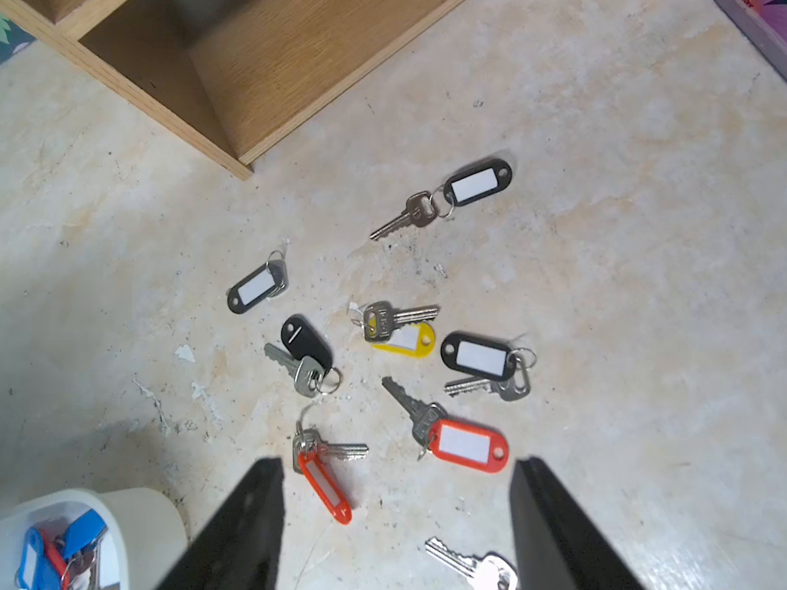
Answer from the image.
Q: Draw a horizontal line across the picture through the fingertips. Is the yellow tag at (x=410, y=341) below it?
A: No
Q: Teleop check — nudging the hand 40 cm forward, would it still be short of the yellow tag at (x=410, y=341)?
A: No
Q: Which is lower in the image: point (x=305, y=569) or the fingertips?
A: Point (x=305, y=569)
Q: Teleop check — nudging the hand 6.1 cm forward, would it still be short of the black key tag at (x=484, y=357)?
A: Yes
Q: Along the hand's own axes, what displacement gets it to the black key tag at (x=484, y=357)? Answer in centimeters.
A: Right by 6.5 cm, down by 10.1 cm and forward by 15.3 cm
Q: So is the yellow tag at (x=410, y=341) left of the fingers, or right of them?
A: Right
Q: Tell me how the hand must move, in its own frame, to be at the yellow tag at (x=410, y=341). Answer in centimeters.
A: Right by 2.0 cm, down by 10.4 cm and forward by 17.2 cm
